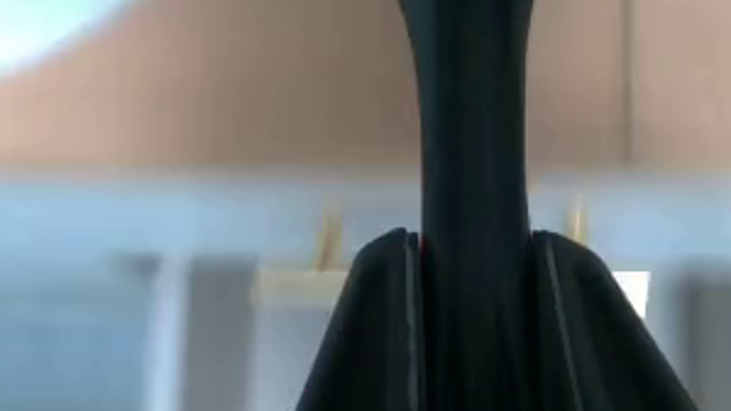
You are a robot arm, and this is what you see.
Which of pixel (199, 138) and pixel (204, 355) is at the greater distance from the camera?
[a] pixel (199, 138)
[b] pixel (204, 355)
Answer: b
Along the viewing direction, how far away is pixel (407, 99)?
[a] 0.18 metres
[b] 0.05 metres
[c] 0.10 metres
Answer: a
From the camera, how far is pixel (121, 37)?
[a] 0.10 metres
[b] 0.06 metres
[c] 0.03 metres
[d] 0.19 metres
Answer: d
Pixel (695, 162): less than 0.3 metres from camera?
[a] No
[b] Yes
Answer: b
